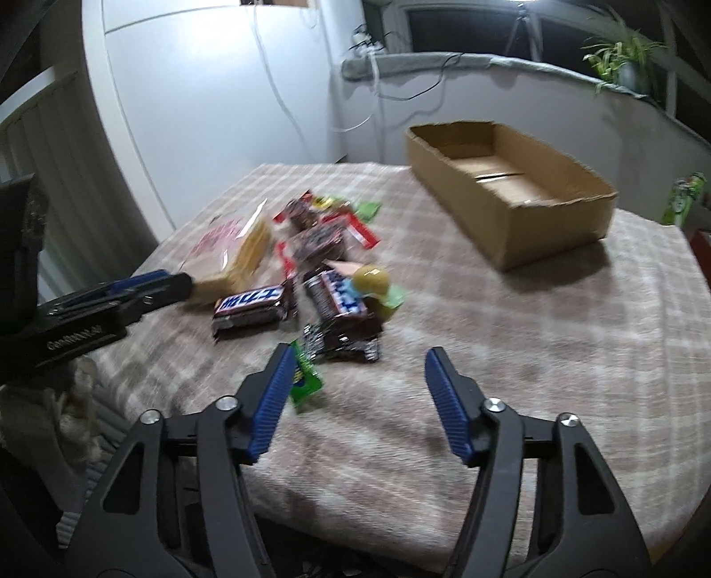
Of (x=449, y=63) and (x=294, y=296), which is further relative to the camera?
(x=449, y=63)

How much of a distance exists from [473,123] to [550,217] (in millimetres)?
269

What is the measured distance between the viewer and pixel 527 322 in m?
0.168

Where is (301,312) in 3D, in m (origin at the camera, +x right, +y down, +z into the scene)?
(-0.043, 0.024, 0.208)

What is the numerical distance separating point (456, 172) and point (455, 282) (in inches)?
3.94

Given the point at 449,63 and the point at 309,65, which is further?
the point at 309,65

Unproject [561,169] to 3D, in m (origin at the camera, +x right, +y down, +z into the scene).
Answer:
(0.254, -0.138, 0.249)

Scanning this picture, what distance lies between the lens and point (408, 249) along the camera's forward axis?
0.247 m

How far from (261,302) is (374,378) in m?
0.099

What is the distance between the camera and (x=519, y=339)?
160mm

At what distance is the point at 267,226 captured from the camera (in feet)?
0.909

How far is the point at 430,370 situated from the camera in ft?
0.353

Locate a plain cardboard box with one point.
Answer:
[516, 196]

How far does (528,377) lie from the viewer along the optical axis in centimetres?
13.9

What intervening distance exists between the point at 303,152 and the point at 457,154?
43.0cm

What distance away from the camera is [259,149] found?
1.696 feet

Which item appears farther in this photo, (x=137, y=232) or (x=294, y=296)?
(x=137, y=232)

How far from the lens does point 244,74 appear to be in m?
0.407
